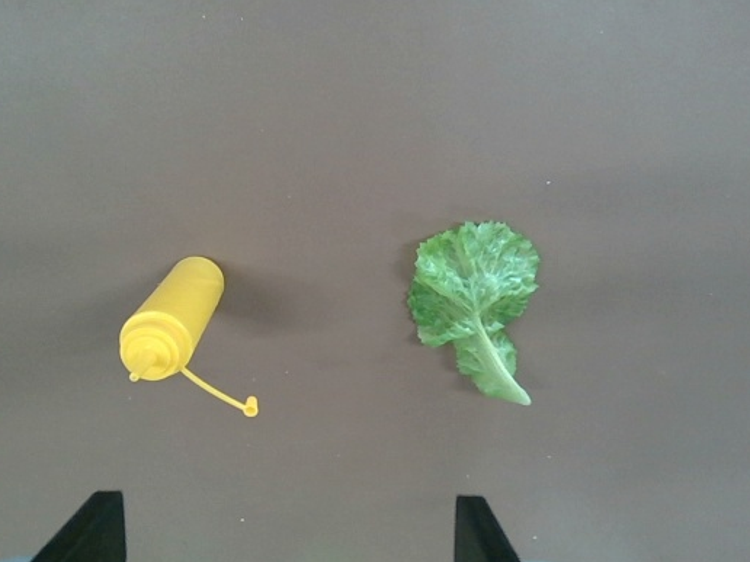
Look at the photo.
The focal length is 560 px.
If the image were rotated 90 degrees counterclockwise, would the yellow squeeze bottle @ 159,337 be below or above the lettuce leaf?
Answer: below
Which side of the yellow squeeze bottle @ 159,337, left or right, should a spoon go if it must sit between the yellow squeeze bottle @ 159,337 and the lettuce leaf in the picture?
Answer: right
